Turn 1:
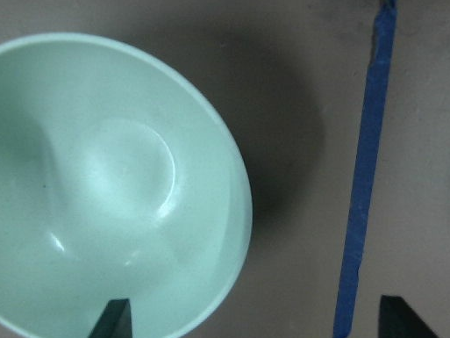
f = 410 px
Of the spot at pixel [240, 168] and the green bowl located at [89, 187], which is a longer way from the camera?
the green bowl located at [89, 187]

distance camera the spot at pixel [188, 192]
About 7.8 inches from the camera.

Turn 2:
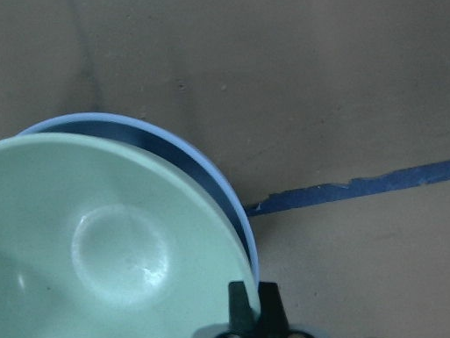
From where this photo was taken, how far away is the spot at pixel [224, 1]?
Roughly 7.9 inches.

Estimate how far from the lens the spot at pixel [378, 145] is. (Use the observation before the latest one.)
About 7.8 inches from the camera.

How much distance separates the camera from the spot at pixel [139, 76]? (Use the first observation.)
Looks like 6.7 inches.

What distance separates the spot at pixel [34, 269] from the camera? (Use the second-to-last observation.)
It's roughly 7.7 inches from the lens.

